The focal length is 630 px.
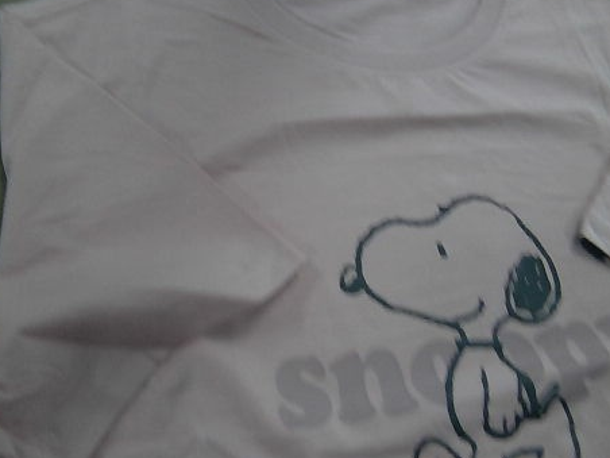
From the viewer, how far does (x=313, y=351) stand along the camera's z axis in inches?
11.98

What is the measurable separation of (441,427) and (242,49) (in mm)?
233

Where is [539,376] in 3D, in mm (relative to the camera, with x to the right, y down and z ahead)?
(119, 75, 320)

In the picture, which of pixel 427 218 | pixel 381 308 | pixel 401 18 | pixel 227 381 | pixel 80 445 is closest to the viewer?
pixel 80 445

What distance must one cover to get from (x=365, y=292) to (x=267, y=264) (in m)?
0.05

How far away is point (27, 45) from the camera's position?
1.114 feet

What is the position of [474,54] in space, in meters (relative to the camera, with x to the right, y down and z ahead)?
(0.107, -0.110, 0.394)

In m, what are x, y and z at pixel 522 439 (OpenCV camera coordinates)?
(0.106, 0.103, 0.308)

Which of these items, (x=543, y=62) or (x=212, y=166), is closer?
(x=212, y=166)

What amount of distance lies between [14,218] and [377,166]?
0.19 meters

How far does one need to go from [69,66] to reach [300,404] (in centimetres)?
21.6

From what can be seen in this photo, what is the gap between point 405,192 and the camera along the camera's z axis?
13.56 inches

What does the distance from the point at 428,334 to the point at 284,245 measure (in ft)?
0.28

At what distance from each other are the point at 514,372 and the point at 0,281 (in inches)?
9.97

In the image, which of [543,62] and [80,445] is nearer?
[80,445]

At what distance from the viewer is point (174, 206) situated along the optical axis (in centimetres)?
32.1

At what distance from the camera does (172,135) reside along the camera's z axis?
0.34 m

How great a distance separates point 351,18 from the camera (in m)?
0.39

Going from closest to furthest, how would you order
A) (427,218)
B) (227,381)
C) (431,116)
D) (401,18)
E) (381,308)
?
(227,381) < (381,308) < (427,218) < (431,116) < (401,18)

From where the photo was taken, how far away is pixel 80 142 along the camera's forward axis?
324 millimetres

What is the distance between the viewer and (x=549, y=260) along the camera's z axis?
1.138 ft

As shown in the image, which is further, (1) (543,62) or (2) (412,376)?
(1) (543,62)

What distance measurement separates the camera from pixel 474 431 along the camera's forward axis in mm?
304
